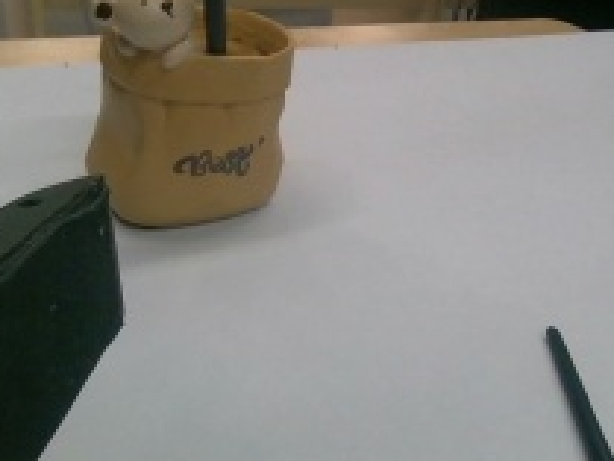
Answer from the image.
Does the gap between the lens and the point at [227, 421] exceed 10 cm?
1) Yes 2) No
1

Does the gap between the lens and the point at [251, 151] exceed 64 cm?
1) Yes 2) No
2

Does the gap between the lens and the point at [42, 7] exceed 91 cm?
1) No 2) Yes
2

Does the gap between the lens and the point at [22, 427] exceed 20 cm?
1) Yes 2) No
2

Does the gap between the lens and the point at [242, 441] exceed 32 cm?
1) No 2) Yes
1

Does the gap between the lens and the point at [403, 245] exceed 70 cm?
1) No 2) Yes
1

